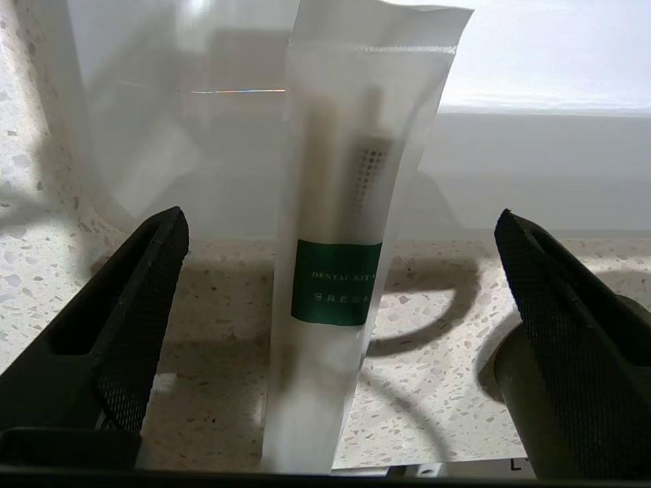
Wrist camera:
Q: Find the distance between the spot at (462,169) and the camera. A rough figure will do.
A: around 20 centimetres
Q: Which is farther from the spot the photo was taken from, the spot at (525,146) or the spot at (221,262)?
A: the spot at (525,146)
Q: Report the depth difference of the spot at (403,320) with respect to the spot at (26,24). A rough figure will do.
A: around 6 centimetres
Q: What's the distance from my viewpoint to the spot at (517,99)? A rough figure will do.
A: around 25 centimetres
